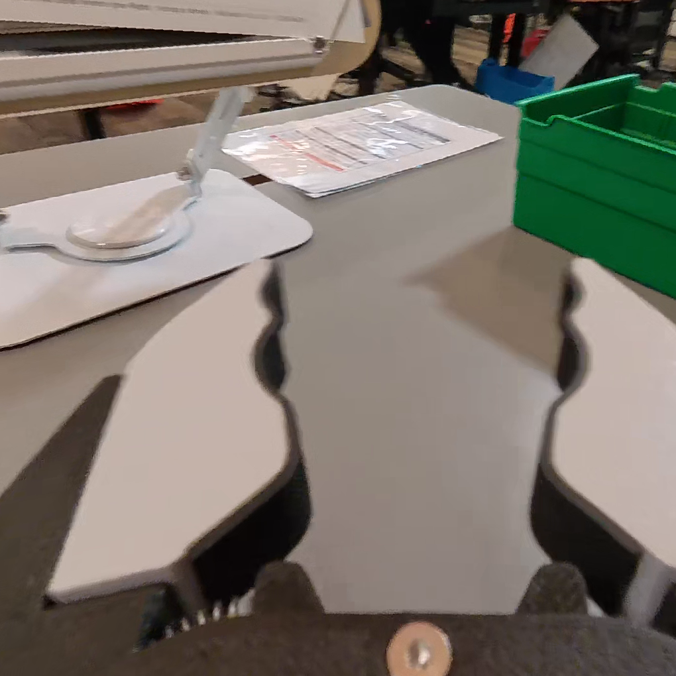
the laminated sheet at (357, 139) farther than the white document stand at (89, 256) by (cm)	21
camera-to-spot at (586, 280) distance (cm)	10
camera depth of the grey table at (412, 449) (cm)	26
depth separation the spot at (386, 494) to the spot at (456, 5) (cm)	193
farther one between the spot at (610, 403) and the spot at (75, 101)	spot at (75, 101)
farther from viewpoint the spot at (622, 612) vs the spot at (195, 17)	spot at (195, 17)
